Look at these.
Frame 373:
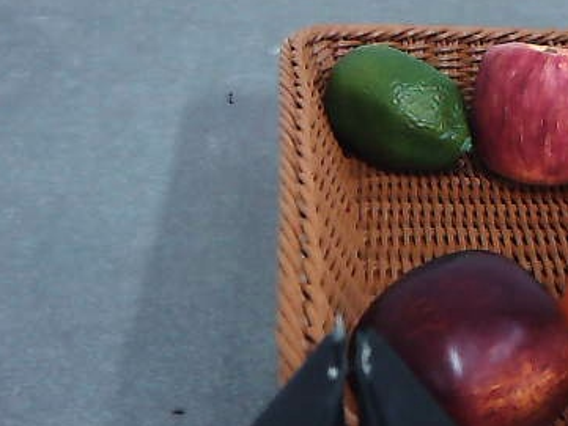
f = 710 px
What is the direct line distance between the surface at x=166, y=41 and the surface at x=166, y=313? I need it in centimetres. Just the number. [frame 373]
29.7
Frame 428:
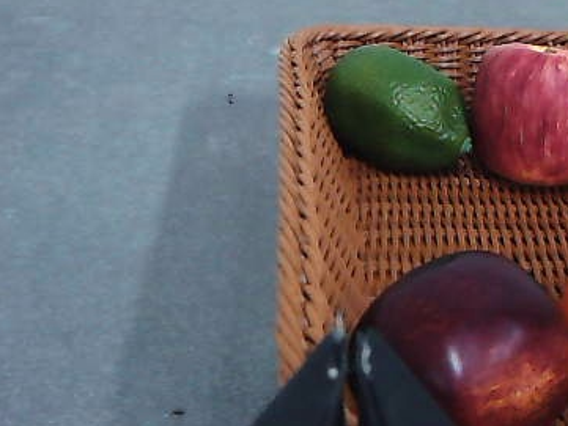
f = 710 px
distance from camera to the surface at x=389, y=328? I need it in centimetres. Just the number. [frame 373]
21.1
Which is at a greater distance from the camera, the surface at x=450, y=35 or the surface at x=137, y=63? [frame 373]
surface at x=137, y=63
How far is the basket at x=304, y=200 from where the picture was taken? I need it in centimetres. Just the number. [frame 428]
25.5
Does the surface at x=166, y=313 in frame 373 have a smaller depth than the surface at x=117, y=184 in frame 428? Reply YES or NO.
YES
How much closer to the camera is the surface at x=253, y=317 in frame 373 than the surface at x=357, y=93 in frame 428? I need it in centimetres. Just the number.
5.3
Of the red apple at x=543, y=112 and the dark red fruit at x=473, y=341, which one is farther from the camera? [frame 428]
red apple
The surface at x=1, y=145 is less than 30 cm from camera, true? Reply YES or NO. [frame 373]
NO
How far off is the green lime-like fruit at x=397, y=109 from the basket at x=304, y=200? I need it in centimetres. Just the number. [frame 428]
11.2
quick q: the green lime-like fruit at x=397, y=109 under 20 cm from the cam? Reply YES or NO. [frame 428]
NO
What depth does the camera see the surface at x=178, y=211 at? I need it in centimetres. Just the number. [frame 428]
36.6
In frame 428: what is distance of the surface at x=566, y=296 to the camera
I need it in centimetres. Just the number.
23.6
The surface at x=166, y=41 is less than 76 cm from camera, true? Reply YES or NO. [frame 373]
YES
